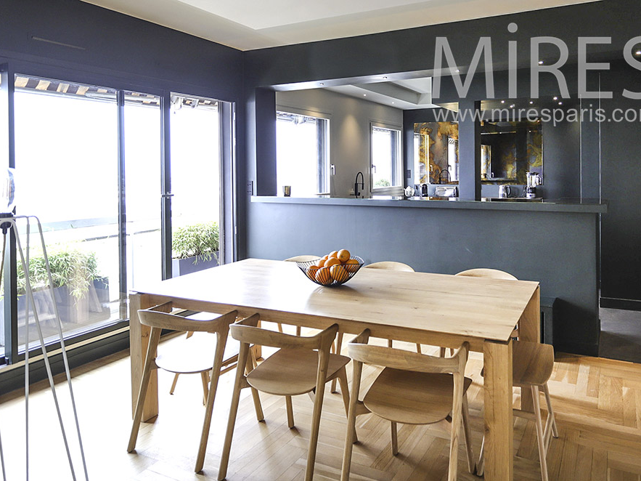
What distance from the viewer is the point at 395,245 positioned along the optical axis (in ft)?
15.7

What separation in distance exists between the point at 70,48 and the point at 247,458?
297 cm

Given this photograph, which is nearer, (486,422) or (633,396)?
(486,422)

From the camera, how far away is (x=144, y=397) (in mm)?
2641

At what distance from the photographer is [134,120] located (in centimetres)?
434

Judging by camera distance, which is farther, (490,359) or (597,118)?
(597,118)

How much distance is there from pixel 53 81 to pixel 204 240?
6.48 ft

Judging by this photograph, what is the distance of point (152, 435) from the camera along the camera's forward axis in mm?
2811

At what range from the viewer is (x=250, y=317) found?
252 cm

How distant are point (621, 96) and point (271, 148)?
345cm

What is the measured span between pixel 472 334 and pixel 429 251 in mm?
2592

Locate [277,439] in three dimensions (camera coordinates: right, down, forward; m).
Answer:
(-0.22, 1.02, 2.76)

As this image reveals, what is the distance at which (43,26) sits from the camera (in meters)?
3.52

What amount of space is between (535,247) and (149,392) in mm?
2939

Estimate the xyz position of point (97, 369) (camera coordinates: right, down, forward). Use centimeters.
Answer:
(-158, 92, 382)

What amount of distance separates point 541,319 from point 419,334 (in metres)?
2.15

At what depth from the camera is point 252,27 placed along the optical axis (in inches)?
182

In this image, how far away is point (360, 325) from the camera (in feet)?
7.49

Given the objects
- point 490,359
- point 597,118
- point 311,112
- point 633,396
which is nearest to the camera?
point 490,359

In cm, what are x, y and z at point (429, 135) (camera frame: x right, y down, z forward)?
(207, -200, 1025)

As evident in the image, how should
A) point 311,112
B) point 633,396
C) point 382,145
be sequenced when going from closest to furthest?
1. point 633,396
2. point 311,112
3. point 382,145

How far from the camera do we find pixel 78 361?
153 inches

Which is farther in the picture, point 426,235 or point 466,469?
point 426,235
